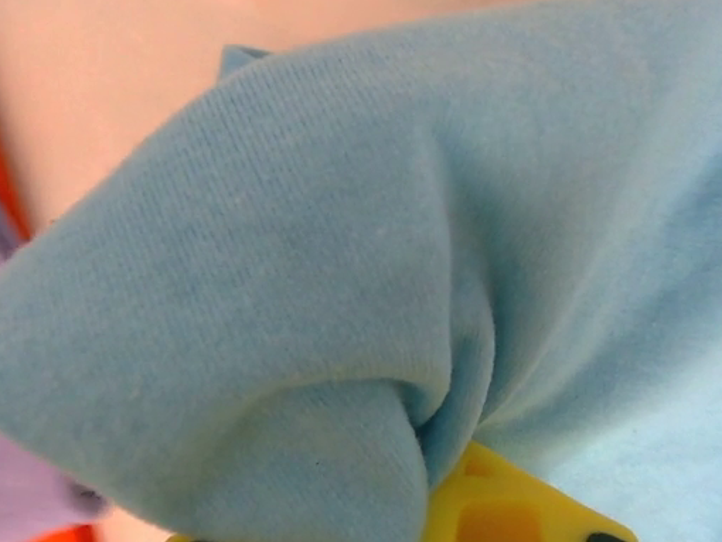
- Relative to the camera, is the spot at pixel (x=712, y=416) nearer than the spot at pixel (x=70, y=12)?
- yes
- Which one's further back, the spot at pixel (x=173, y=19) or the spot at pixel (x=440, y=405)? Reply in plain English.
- Of the spot at pixel (x=173, y=19) and the spot at pixel (x=440, y=405), the more remote from the camera is the spot at pixel (x=173, y=19).
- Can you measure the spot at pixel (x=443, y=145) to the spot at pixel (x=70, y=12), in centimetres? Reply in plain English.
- Measured point to point, the spot at pixel (x=443, y=145) and the spot at pixel (x=70, y=12) are 18.6 cm apart.
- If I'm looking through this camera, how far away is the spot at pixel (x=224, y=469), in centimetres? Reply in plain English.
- The camera's distance to the spot at pixel (x=224, y=469) comes out to 6.0 cm.
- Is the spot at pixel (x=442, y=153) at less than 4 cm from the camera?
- no
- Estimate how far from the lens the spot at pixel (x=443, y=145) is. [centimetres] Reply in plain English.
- The spot at pixel (x=443, y=145) lies at roughly 6.9 cm from the camera.
